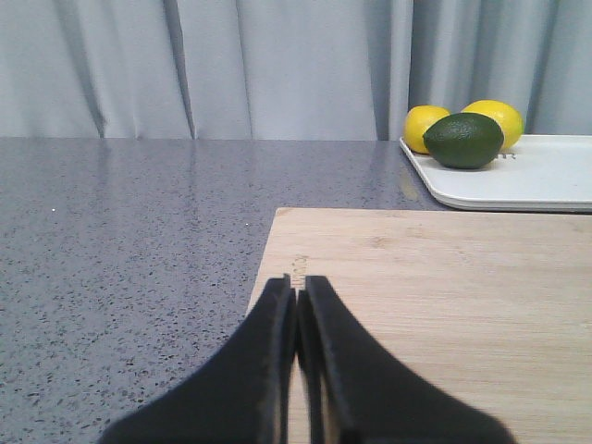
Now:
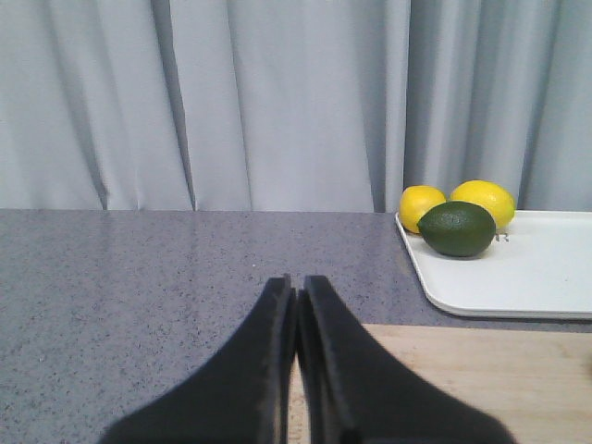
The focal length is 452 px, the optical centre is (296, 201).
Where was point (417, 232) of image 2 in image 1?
[423, 151]
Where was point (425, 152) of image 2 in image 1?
[431, 78]
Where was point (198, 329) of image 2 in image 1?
[197, 221]
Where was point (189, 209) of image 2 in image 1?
[188, 137]
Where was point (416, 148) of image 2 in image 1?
[421, 75]
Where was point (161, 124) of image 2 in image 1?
[159, 46]
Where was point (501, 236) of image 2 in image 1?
[508, 155]
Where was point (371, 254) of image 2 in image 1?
[375, 170]
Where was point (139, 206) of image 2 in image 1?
[137, 134]
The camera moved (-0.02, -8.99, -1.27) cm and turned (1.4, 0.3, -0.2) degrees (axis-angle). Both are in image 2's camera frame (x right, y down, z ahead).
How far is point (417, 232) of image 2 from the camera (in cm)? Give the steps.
In image 1: (423, 151)
Lens distortion: small
Without the rotation = (423, 151) rotated by (-1.4, -0.3, 0.2) degrees = (420, 163)
Parallax in y = 163 − 232 = -69 px
Pixels from centre = 163 − 201 = -38 px
Depth = (focal length × move down − pixels from centre × move ahead) / parallax = (452 × (-8.99) − (-38) × (-1.27)) / (-69) = (-4063.48 − 48.26) / (-69) = -4111.74 / (-69) = 59.6 cm
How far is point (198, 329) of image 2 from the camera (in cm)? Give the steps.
In image 1: (197, 221)
Lens distortion: small
Without the rotation = (197, 221) rotated by (-1.4, -0.3, 0.2) degrees = (194, 232)
Parallax in y = 232 − 329 = -97 px
Pixels from centre = 232 − 201 = 31 px
Depth = (focal length × move down − pixels from centre × move ahead) / parallax = (452 × (-8.99) − 31 × (-1.27)) / (-97) = (-4063.48 − (-39.37)) / (-97) = -4024.11 / (-97) = 41.5 cm
